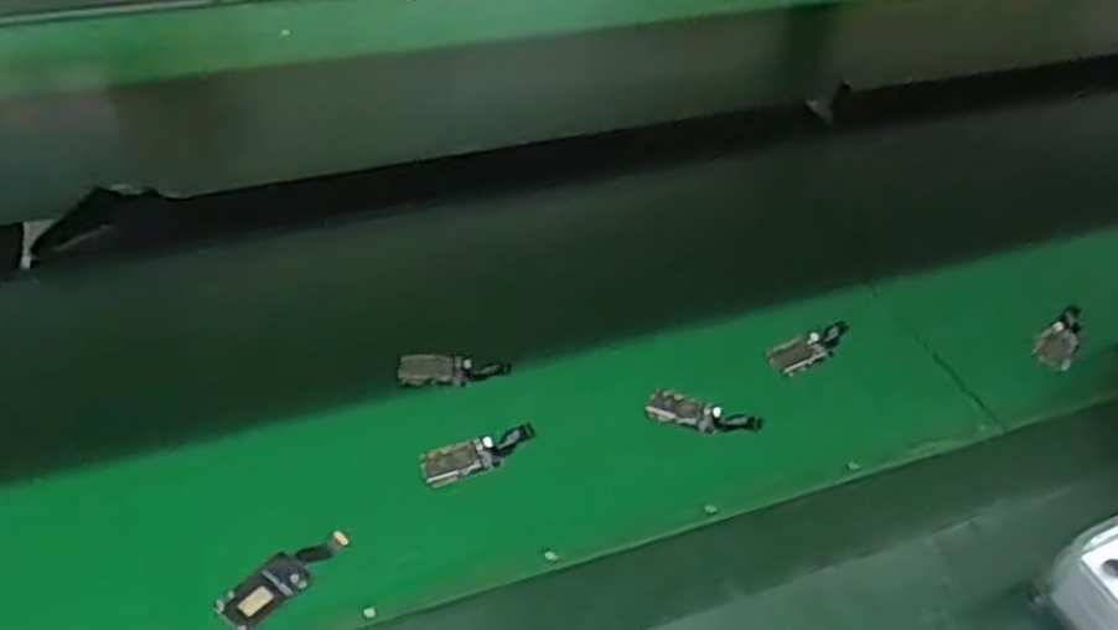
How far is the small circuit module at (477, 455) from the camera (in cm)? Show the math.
Edge pixels: (420, 470), (535, 434)
True span ≈ 6.0 cm
Apparent span = √((535 − 420)² + (470 − 434)²) = 121 px
Focal length ≈ 960 px
Depth = focal length × true span / apparent span = 960 × 6.0 / 121 = 47.6 cm
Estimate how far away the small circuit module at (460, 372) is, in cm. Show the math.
Edge pixels: (397, 371), (511, 367)
True span ≈ 6.2 cm
Apparent span = √((511 − 397)² + (371 − 367)²) = 114 px
Depth = focal length × true span / apparent span = 960 × 6.2 / 114 = 52.2 cm
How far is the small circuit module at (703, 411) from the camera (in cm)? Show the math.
Edge pixels: (649, 398), (759, 429)
True span ≈ 6.1 cm
Apparent span = √((759 − 649)² + (429 − 398)²) = 114 px
Depth = focal length × true span / apparent span = 960 × 6.1 / 114 = 51.4 cm
